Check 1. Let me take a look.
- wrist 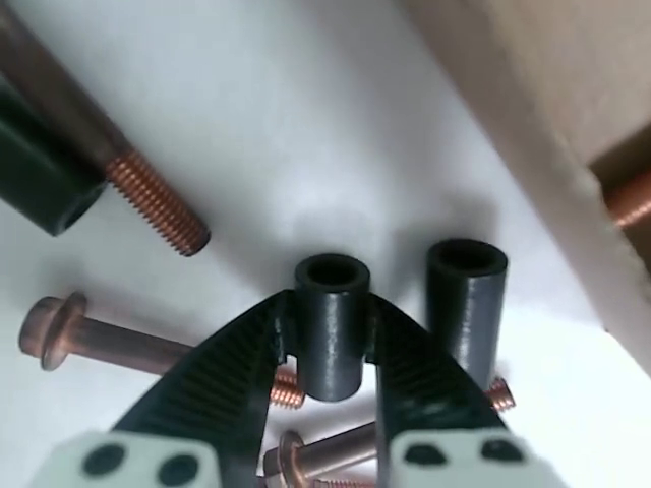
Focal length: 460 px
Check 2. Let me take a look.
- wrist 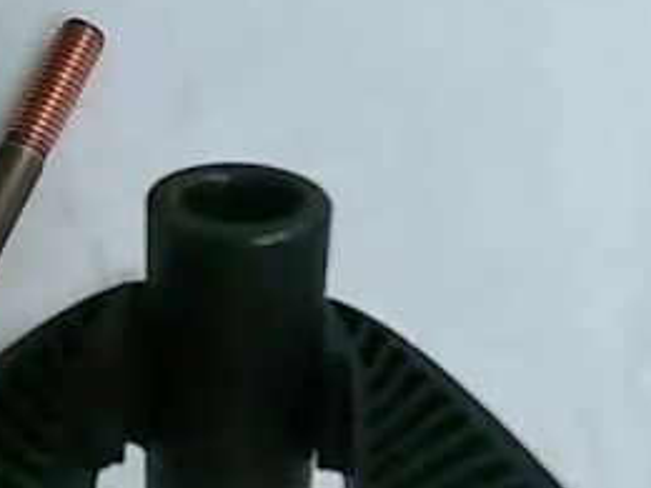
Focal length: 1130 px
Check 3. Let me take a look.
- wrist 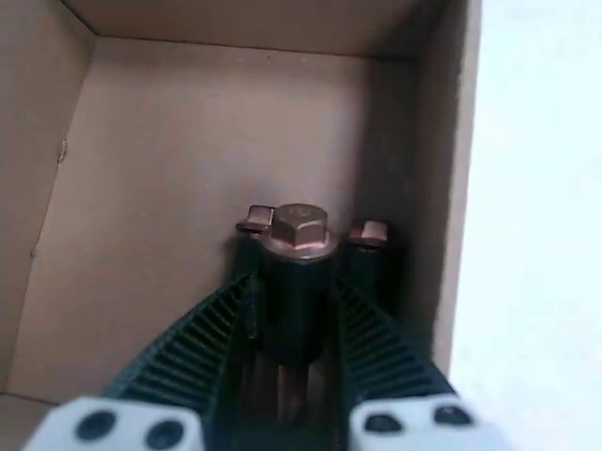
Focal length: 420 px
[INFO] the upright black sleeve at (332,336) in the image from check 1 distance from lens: 4.1 in
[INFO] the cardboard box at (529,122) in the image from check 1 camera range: 3.6 in
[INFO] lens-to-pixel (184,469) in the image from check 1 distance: 2.9 in
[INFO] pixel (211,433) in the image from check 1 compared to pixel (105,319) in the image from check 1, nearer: pixel (211,433) in the image from check 1
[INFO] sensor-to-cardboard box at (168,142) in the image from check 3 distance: 6.8 in
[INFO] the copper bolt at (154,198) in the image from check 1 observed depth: 3.9 in
